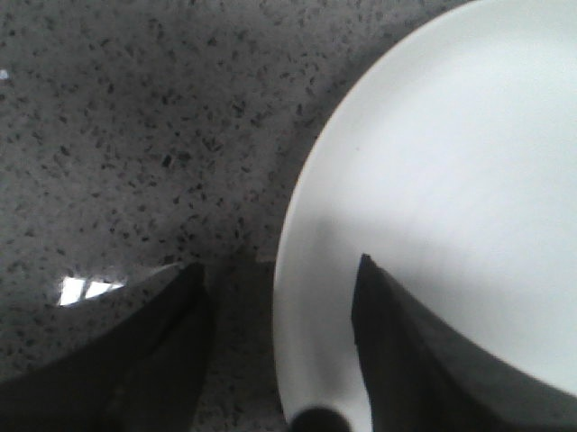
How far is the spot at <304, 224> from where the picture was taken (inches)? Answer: 5.0
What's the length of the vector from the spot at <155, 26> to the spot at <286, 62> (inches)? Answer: 1.6
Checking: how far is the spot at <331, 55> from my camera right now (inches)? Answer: 5.5
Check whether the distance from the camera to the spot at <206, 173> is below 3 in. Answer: Nope.
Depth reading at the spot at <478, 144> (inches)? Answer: 5.8
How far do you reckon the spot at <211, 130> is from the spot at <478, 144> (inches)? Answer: 3.4
